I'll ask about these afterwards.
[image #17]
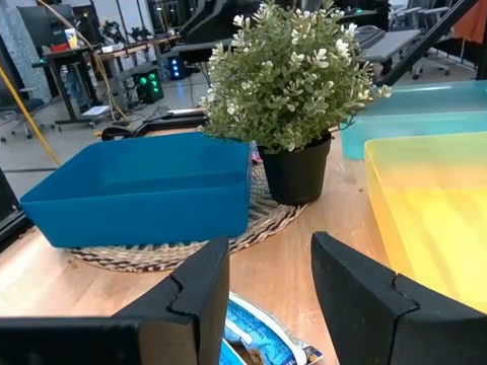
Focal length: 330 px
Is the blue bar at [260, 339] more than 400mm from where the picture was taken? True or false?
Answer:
False.
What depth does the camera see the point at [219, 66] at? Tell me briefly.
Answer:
Around 342mm.
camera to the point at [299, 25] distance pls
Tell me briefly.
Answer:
Approximately 295mm.
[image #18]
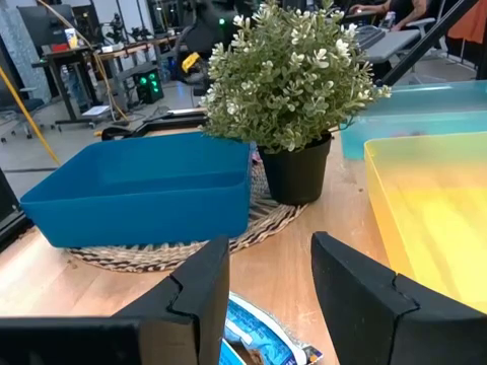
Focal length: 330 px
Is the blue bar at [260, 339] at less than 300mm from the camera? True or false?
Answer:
True.
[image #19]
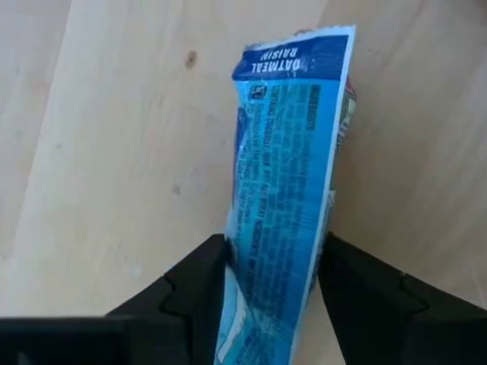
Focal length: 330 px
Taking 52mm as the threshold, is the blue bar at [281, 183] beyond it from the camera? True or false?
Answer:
True.
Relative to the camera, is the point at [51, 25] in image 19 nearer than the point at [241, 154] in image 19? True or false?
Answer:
False.
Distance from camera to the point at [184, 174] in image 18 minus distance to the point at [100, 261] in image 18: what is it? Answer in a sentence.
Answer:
The point at [184, 174] in image 18 is 156mm farther back.
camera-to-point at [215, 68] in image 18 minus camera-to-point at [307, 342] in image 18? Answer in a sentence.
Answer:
The gap is 103mm.
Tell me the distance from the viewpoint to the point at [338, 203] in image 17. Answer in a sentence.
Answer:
Its depth is about 404mm.
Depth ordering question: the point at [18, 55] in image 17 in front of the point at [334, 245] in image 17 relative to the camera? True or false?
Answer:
False.
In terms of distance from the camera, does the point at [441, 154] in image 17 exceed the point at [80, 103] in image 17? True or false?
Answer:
False.
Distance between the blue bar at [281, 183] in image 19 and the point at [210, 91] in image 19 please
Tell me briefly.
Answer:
About 49mm.
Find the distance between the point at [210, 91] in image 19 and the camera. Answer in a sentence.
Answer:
Its depth is about 115mm.
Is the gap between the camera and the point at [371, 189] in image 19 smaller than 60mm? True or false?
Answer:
False.
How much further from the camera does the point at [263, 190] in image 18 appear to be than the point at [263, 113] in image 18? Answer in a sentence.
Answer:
It's 134mm farther away.
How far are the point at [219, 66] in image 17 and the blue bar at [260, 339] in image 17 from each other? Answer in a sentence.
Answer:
The distance is about 260mm.
